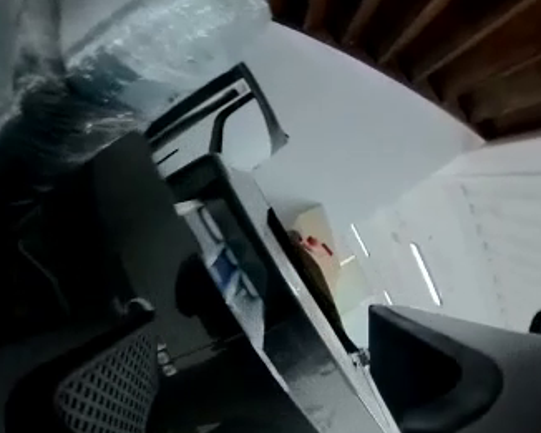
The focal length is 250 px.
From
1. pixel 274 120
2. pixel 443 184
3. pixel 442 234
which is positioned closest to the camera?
pixel 274 120

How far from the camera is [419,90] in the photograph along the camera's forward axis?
56.78 inches

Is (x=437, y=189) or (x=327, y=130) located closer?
(x=327, y=130)

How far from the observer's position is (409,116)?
1.525m

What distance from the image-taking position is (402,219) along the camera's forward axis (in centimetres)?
372.0

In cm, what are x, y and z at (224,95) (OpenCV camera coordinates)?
(-20.2, -53.2, 101.2)

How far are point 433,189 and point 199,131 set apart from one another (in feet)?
9.026

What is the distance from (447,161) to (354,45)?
1.076 m

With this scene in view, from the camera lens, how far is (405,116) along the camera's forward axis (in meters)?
1.526

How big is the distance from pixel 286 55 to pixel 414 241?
3.446 m

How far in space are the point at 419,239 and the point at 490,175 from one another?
87.18 inches

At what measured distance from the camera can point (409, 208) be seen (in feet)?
11.065

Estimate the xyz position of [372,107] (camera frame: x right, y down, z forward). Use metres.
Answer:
(0.698, -0.730, 1.524)

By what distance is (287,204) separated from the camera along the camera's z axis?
167.6 centimetres

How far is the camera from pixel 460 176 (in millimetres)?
1857

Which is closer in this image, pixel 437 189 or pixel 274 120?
pixel 274 120

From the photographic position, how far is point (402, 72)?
1.429 m
